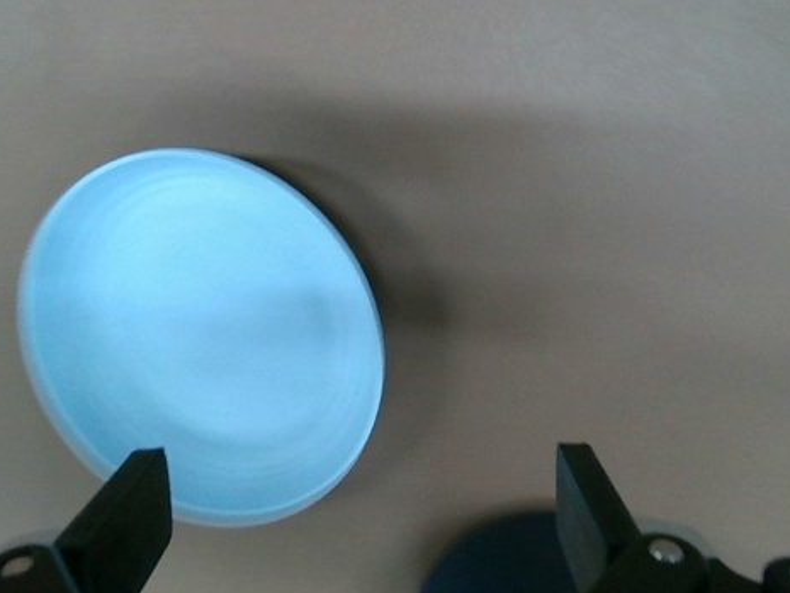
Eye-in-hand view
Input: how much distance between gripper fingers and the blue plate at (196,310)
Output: 22.2 centimeters
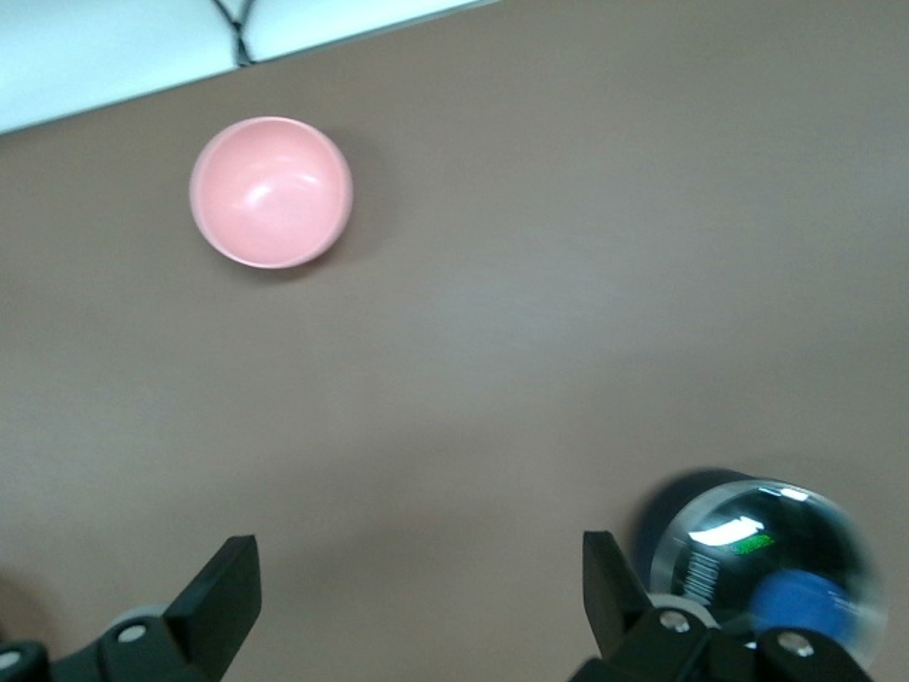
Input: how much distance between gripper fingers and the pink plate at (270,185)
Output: 43.7 centimeters
